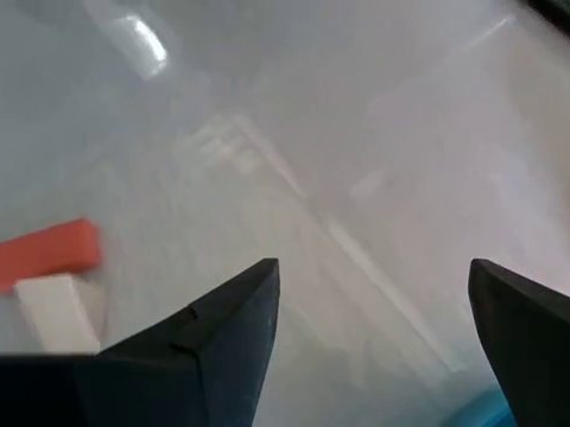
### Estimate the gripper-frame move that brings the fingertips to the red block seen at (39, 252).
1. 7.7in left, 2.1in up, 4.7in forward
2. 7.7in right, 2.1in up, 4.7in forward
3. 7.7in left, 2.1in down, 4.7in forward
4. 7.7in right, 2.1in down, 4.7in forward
3.

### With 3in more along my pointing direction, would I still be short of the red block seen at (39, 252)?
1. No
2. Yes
2.

